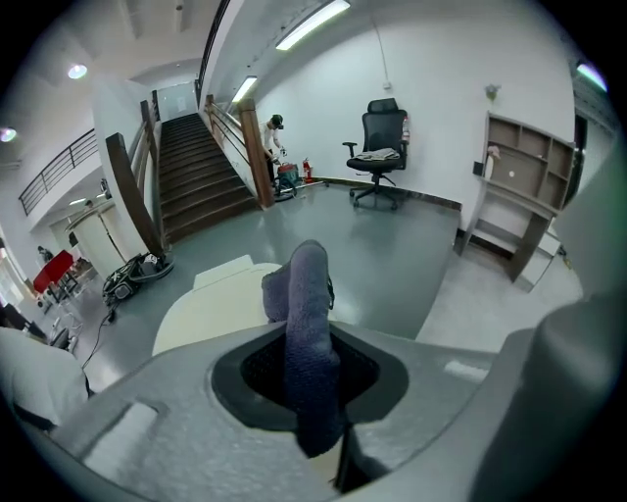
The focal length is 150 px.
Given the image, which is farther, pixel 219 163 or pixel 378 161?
pixel 219 163

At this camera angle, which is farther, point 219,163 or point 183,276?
point 219,163

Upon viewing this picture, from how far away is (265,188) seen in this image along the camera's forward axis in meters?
1.662

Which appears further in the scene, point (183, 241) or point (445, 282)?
point (183, 241)

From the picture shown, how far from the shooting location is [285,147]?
2.858 m

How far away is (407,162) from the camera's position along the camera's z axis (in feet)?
4.570

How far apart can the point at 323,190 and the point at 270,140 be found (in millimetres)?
1411

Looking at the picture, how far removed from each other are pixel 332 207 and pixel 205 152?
2.554 metres

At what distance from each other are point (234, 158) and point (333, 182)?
5.735 feet

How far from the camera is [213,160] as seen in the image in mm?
1986

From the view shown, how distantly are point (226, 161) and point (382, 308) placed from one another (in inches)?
111.64

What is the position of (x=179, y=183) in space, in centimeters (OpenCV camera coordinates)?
(-190.7, -94.0, 160.8)

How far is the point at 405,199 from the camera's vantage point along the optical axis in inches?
59.84

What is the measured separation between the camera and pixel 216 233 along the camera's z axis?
1.353 m

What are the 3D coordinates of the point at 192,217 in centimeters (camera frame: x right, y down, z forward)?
(-142.7, -37.9, 146.7)

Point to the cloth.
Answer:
[306, 323]

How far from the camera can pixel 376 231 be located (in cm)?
104.6

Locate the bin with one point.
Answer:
(201, 308)

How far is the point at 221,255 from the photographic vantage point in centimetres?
101.5
